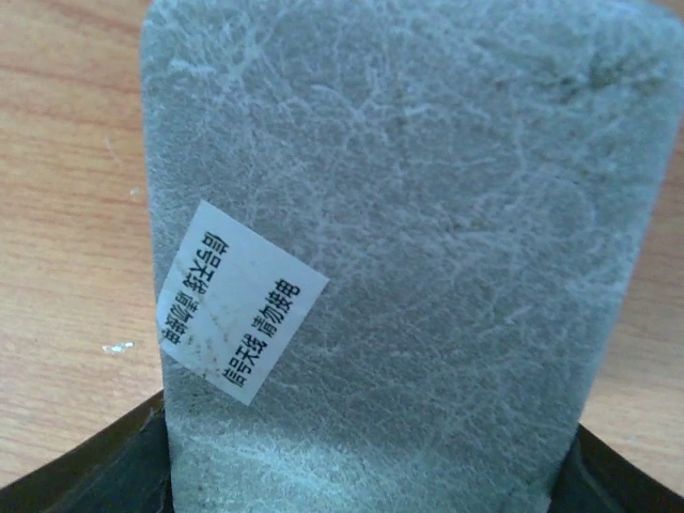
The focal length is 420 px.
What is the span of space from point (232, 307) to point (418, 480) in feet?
0.13

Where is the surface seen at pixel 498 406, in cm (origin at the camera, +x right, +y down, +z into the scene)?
(2.3, 2.2, 6.0)

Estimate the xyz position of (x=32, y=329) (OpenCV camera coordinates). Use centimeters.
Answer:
(-8.7, 2.1, 11.6)

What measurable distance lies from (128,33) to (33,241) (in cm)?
5.9

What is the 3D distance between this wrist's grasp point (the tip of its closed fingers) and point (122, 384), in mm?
67

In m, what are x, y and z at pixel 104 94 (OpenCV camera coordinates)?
(-0.052, -0.035, 0.090)

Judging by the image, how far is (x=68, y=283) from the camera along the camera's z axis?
0.356 ft

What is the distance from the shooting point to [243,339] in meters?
0.06

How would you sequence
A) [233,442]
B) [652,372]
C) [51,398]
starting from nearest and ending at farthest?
1. [233,442]
2. [652,372]
3. [51,398]

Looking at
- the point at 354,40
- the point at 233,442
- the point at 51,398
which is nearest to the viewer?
the point at 354,40

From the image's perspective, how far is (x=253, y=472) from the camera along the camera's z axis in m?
0.07

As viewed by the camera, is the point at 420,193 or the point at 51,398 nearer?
the point at 420,193

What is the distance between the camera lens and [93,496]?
0.05 meters

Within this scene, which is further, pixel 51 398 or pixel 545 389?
pixel 51 398

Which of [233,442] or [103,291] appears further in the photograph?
[103,291]

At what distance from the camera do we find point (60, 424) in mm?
126

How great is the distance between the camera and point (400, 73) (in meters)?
0.05

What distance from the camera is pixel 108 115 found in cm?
9.2

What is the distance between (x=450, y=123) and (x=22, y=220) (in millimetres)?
109

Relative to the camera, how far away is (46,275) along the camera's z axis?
10.9 centimetres

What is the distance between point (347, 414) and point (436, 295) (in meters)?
0.02

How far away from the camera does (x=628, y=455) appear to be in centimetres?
9.9

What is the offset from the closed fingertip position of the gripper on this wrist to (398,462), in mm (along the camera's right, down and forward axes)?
(7, 0, -31)

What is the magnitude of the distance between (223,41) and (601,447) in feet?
0.26

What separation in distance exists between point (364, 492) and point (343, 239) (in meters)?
0.04

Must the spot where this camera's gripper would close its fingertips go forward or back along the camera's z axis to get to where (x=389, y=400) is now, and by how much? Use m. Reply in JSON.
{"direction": "back", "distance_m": 0.034}

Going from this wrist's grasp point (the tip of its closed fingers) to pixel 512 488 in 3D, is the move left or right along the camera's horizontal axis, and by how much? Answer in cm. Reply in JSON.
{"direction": "right", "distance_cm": 2.4}
